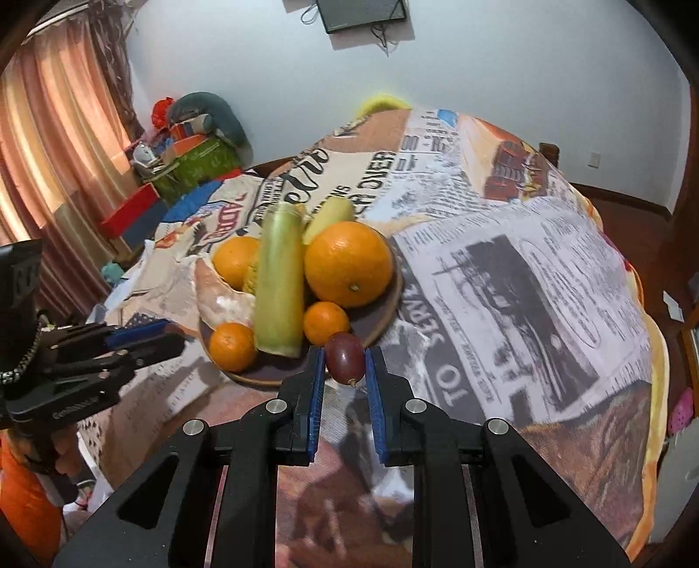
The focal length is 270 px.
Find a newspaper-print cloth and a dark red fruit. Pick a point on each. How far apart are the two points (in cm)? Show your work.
Newspaper-print cloth: pixel (520, 320), depth ~ 17.6 cm
Dark red fruit: pixel (343, 350), depth ~ 11.5 cm
Difference across the image ~ 13.8 cm
Depth difference = 17.6 - 11.5 = 6.1 cm
Total distance = sqrt(difference across the image**2 + depth difference**2) = sqrt(13.8**2 + 6.1**2) = 15.1 cm
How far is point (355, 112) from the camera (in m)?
1.228
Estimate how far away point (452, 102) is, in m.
1.035
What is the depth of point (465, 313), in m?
0.188
